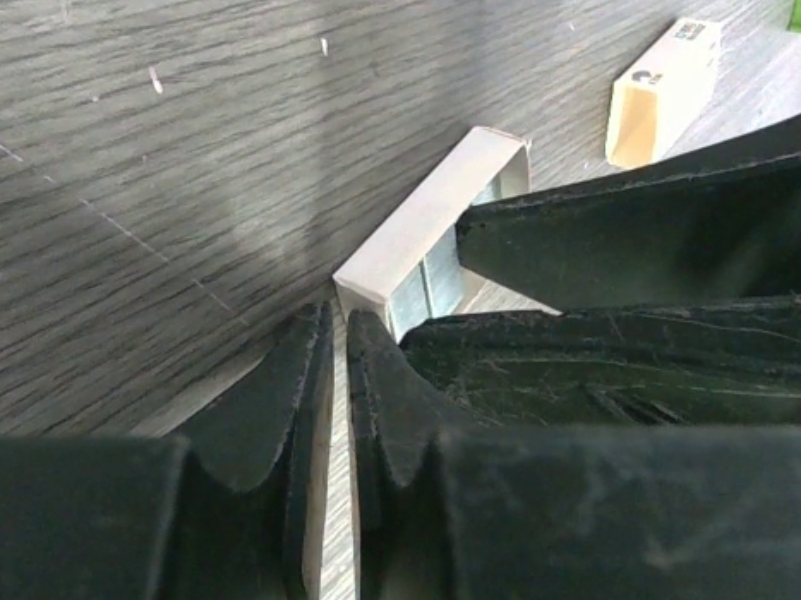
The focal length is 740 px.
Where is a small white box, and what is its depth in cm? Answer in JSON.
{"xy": [664, 88], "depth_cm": 23.3}
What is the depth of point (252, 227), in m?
0.128
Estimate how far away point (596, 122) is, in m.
0.238
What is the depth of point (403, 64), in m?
0.146
